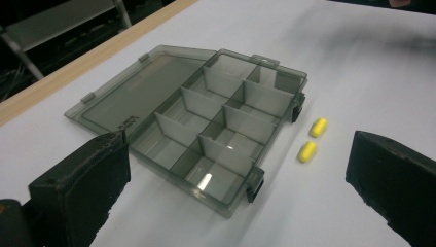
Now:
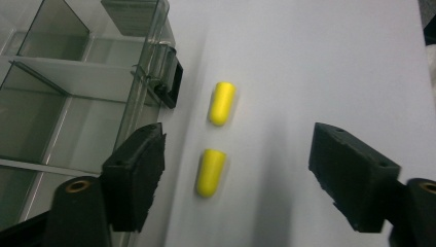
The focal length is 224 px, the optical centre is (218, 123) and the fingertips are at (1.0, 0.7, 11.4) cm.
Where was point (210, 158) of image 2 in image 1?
[309, 145]
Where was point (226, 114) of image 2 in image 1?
[320, 132]
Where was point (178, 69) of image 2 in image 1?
[302, 107]
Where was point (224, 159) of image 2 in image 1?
[316, 147]
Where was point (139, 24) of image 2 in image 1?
[286, 84]
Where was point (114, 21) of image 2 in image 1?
[275, 80]
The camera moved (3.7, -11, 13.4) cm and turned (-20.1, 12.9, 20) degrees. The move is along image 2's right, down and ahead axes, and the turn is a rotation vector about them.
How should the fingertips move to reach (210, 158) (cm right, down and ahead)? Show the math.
In image 1: (309, 145)
Lens distortion: small
Corrected for the turn = (309, 145) rotated by (20.1, -12.9, -20) degrees = (246, 44)
Disparity in y = 44 - 158 = -114 px
Pixels from centre = 44 - 123 = -79 px
Depth = (focal length * move down - pixels from centre * move ahead) / disparity = (224 * (-11) - (-79) * 13.4) / (-114) = (-2464 - (-1058.6)) / (-114) = -1405.4 / (-114) = 12.3 cm
Right of the camera = (x - centre x) * depth / focal length = (210 - 218) * 12.3 / 224 = -0.4 cm
Down from the camera = (y - centre y) * depth / focal length = (158 - 123) * 12.3 / 224 = 1.9 cm
From the fingertips = (right, down, depth) - fingertips = (-0.4, 1.9, 12.3) - (1.0, 0.7, 11.4) = (-1.4, 1.2, 0.9) cm
Between the fingers? maybe
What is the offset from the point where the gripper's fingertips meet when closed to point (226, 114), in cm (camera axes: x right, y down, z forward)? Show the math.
In image 1: (320, 132)
Lens distortion: small
Corrected for the turn = (320, 132) rotated by (20.1, -12.9, -20) degrees = (253, 27)
Disparity in y = 27 - 114 = -87 px
Pixels from centre = 27 - 123 = -96 px
Depth = (focal length * move down - pixels from centre * move ahead) / disparity = (224 * (-11) - (-96) * 13.4) / (-87) = (-2464 - (-1286.4)) / (-87) = -1177.6 / (-87) = 13.5 cm
Right of the camera = (x - centre x) * depth / focal length = (226 - 218) * 13.5 / 224 = 0.5 cm
Down from the camera = (y - centre y) * depth / focal length = (114 - 123) * 13.5 / 224 = -0.5 cm
From the fingertips = (right, down, depth) - fingertips = (0.5, -0.5, 13.5) - (1.0, 0.7, 11.4) = (-0.5, -1.2, 2.1) cm
Between the fingers? no
